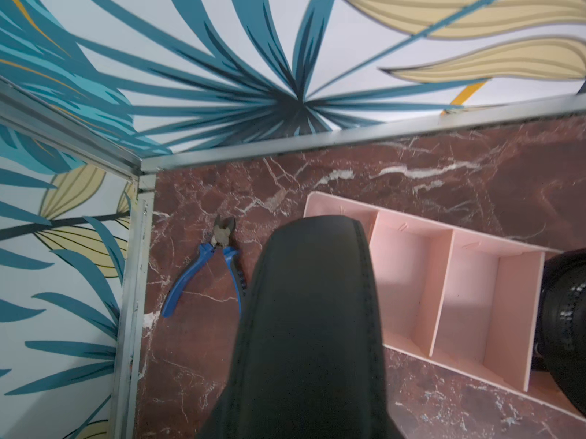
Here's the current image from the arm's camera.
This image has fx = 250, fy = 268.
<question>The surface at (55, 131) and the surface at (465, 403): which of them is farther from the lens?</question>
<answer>The surface at (55, 131).</answer>
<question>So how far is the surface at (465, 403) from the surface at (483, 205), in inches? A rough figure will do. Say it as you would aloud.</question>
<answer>Eight inches.</answer>
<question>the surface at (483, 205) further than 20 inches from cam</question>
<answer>Nope.</answer>
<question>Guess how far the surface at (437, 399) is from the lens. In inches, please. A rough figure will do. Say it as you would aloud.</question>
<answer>Ten inches.</answer>
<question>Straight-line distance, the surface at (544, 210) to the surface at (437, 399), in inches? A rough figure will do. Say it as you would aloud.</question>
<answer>Nine inches.</answer>
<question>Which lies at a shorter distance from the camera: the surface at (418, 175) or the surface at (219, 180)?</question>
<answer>The surface at (418, 175).</answer>
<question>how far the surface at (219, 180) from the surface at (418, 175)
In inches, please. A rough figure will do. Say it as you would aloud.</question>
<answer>Eleven inches.</answer>
